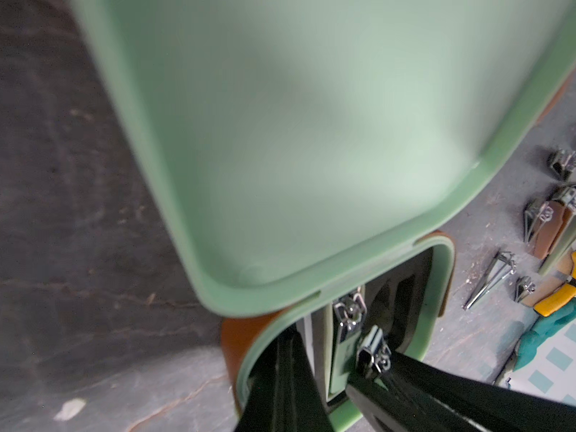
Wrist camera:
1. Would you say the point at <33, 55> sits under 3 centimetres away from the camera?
no
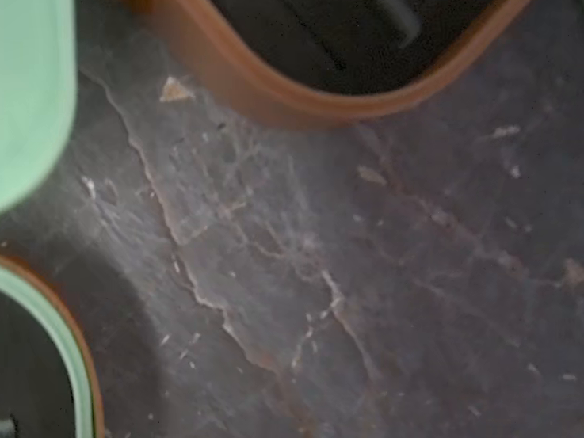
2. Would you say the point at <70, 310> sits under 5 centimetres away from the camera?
no
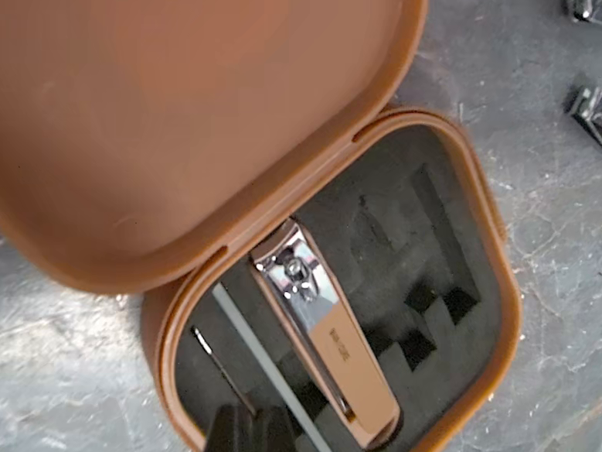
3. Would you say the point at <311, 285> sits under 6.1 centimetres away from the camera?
no
